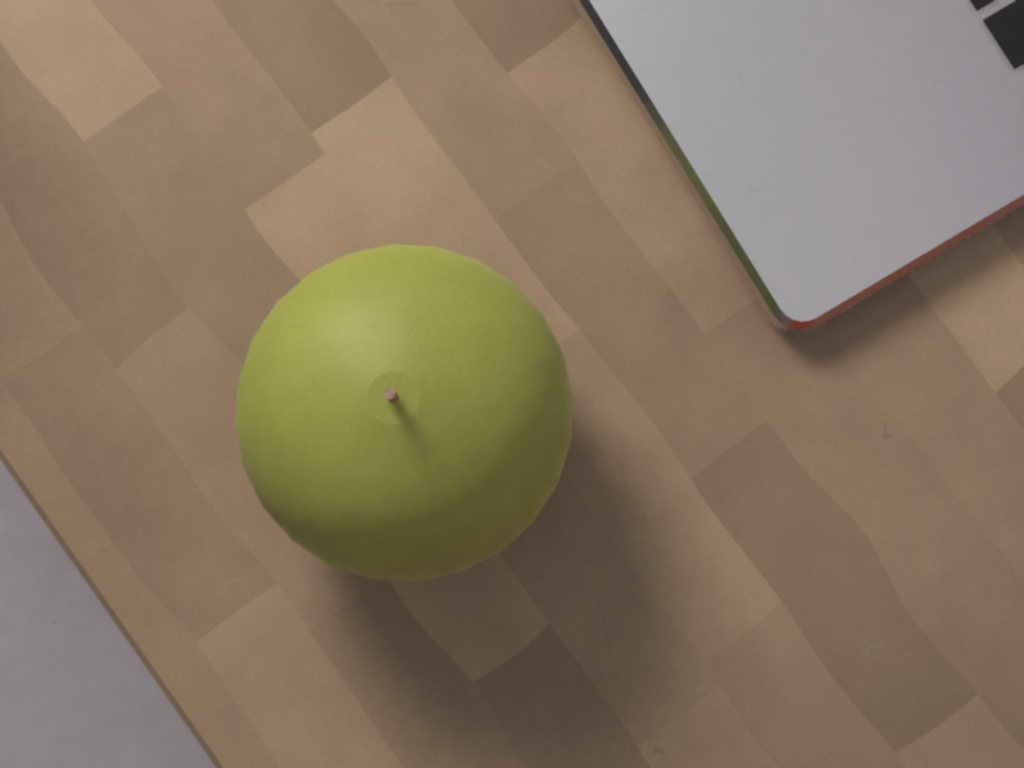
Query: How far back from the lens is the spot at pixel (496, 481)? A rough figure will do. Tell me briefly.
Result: Roughly 370 mm.
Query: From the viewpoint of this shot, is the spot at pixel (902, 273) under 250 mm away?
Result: no
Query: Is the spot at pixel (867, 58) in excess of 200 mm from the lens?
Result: yes
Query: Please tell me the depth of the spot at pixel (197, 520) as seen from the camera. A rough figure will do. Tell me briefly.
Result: 436 mm.
